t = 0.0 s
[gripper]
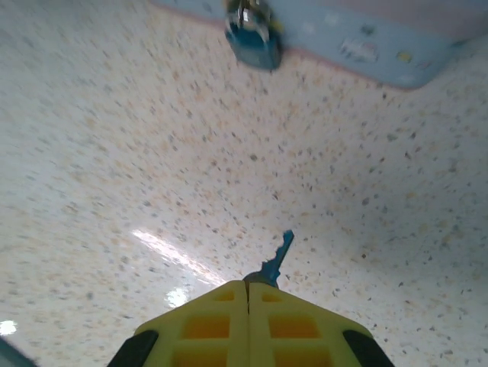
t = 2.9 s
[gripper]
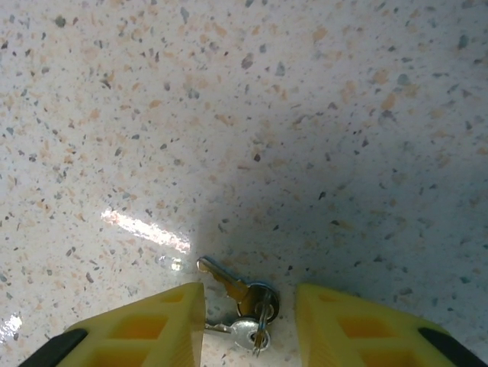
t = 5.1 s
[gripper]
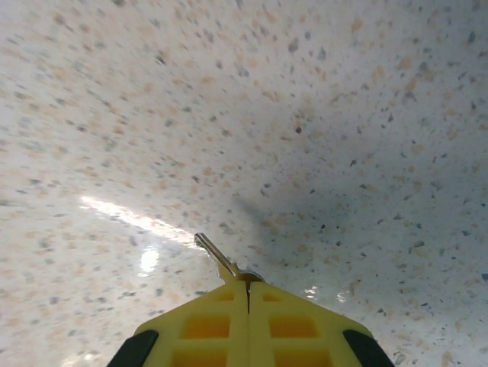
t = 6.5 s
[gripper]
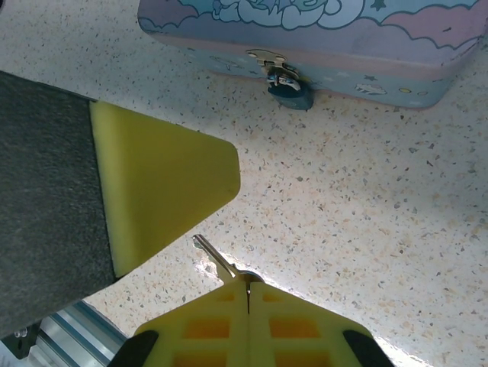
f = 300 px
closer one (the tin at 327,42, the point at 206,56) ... the tin at 327,42
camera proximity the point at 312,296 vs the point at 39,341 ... the point at 312,296
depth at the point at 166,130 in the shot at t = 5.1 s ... 10.8 centimetres
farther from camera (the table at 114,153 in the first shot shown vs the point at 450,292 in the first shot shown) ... the table at 114,153 in the first shot shown
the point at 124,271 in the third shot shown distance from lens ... 11.9 centimetres
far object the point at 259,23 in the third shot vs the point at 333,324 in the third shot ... the point at 259,23 in the third shot
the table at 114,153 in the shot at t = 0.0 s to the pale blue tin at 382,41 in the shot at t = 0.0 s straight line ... 15.6 centimetres
